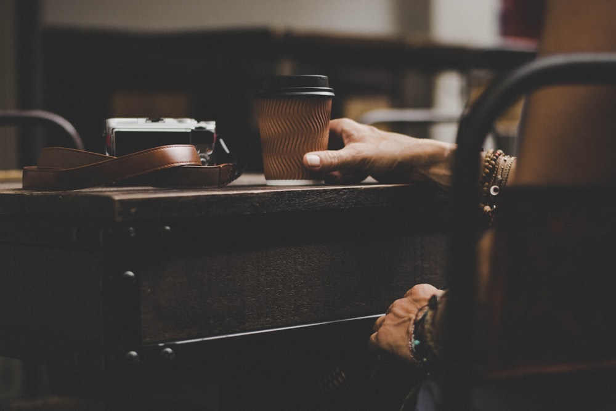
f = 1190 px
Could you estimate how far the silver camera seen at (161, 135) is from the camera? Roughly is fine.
125 centimetres

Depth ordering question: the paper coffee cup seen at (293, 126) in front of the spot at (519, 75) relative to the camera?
Nope

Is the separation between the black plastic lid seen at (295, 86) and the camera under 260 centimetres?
Yep

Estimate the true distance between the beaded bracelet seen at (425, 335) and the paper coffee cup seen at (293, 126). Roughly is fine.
28 centimetres

